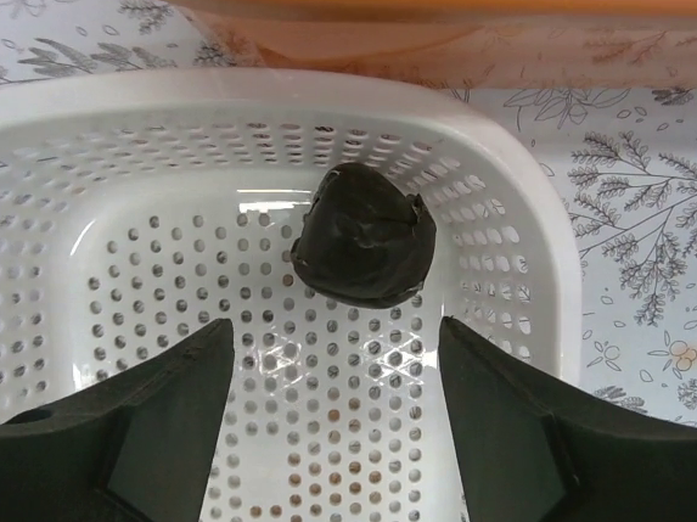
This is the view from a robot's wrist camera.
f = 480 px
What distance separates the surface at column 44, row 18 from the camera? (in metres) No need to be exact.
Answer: 0.22 meters.
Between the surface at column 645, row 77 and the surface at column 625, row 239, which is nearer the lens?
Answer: The surface at column 645, row 77.
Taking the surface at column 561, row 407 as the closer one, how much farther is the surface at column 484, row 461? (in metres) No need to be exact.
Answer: 0.02 meters.
